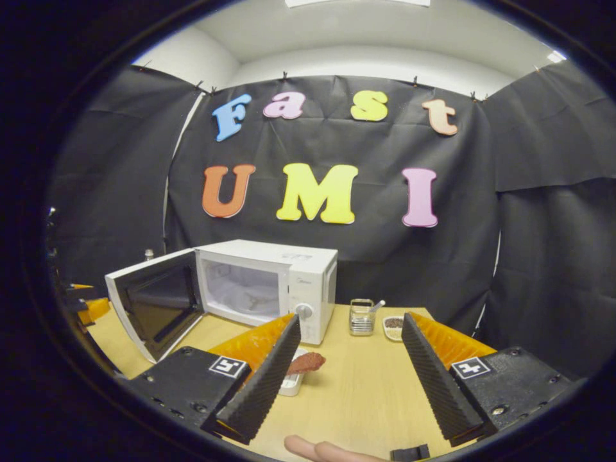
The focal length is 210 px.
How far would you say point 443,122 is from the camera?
767 mm

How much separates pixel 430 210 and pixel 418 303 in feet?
1.601

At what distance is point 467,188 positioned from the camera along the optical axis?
739mm

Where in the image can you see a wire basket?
(362, 318)

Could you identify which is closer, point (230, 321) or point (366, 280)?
point (230, 321)

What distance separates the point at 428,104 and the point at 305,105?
0.687 m

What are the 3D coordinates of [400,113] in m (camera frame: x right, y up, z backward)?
(0.440, 0.701, -0.829)

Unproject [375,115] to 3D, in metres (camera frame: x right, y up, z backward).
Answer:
(0.313, 0.676, -0.861)

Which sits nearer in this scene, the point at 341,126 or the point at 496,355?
the point at 496,355

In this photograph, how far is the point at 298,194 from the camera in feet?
3.082

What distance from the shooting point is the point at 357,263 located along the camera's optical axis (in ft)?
2.844

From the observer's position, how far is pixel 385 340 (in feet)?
1.611

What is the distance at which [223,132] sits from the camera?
968 mm

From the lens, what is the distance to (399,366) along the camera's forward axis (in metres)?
0.358

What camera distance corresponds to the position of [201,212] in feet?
3.145

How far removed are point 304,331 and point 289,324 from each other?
40.9 centimetres

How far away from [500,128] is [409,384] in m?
1.316

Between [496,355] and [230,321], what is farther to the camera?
[230,321]
